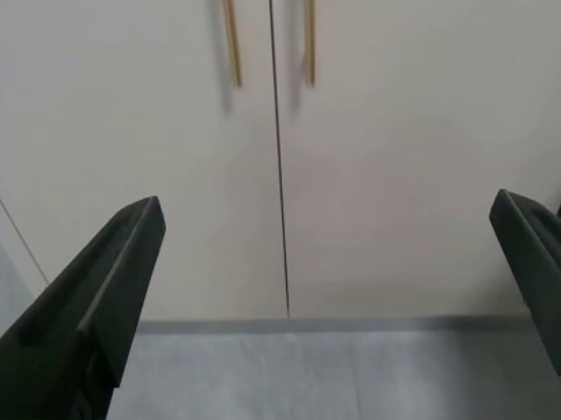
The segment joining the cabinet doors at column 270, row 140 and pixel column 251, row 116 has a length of 0.040 m.
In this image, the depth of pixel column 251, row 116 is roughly 0.538 m.
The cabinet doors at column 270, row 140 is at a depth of 0.558 m.
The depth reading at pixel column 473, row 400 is 0.746 m.
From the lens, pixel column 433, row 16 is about 0.462 m away.
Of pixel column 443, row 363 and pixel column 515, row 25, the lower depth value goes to pixel column 515, row 25.
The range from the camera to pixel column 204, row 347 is 0.856 m.
